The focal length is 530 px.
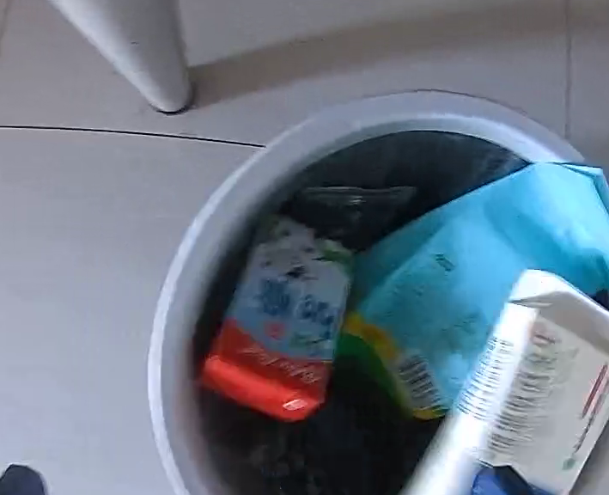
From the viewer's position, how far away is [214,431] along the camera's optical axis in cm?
22.9

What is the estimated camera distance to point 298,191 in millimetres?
262

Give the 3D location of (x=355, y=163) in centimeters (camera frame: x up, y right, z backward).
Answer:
(4.1, 2.5, -25.4)

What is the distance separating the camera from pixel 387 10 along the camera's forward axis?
49.2 centimetres

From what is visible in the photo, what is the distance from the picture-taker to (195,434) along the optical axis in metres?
0.212

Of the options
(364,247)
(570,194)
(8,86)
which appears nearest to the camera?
(570,194)

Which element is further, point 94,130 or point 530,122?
point 94,130

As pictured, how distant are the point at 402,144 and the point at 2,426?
1.529ft

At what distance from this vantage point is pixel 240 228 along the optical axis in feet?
0.728

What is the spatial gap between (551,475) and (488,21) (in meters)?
0.459

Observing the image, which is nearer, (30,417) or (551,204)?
(551,204)

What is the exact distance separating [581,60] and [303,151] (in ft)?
1.587

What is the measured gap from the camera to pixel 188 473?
205mm

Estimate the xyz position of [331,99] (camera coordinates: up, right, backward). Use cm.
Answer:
(14.0, 2.6, -48.6)

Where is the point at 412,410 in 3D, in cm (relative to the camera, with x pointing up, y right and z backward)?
(-8.4, 5.8, -26.4)

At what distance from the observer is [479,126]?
0.226 meters

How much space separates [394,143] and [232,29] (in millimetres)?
300

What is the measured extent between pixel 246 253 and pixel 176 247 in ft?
0.794

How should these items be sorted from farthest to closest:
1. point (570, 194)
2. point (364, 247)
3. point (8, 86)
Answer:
1. point (8, 86)
2. point (364, 247)
3. point (570, 194)

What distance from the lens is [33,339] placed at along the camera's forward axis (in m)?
0.453

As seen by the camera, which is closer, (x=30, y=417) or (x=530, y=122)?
(x=530, y=122)

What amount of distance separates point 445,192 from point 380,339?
0.088 metres

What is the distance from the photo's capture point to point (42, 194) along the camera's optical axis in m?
0.452
